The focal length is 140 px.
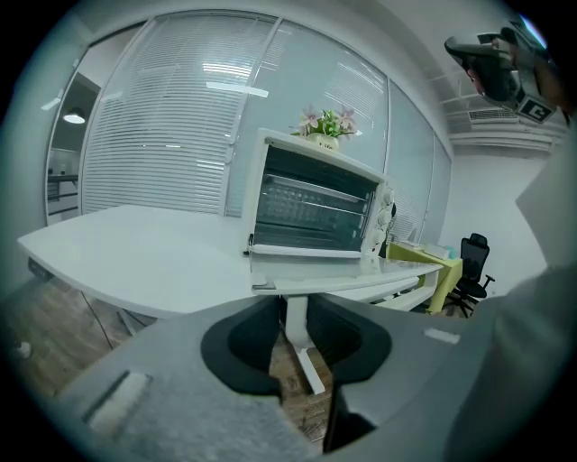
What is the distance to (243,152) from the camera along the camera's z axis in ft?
2.051

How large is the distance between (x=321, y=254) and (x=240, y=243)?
200 millimetres

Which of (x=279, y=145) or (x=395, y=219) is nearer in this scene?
(x=279, y=145)

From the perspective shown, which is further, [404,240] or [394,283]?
[404,240]

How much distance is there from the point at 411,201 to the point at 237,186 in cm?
161.3

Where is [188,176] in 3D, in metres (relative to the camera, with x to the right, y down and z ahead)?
(-0.510, -0.262, 0.575)

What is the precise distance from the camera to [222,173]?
62.3 centimetres

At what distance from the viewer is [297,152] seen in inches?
10.37

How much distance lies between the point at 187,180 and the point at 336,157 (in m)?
0.700

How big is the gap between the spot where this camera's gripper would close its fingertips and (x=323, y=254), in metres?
0.243

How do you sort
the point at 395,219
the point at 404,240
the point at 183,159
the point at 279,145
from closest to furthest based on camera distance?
the point at 279,145, the point at 183,159, the point at 395,219, the point at 404,240

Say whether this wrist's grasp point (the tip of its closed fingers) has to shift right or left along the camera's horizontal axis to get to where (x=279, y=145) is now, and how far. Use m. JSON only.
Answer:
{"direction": "left", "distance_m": 0.029}

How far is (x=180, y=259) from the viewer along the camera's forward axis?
0.738ft

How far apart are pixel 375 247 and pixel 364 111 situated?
1.035 m

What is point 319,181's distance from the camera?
1.053ft

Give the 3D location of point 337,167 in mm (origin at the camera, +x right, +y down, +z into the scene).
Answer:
(117, -147, 304)

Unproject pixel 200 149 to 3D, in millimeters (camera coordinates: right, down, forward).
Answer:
(-447, -397, 558)

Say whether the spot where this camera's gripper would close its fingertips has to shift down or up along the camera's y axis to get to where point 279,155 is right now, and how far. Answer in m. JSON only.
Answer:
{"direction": "up", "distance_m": 0.209}

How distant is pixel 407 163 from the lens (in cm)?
99.4

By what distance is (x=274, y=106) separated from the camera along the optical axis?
59.9 centimetres

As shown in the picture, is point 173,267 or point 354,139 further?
point 354,139

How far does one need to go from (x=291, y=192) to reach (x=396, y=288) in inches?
13.18

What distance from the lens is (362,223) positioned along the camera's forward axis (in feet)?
1.276

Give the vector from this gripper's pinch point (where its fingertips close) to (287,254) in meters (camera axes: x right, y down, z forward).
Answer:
(-0.013, 0.007, 0.199)

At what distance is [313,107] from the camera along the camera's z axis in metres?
0.298

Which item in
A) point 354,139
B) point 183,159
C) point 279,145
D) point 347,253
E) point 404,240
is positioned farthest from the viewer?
point 404,240

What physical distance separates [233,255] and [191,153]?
24.56 inches
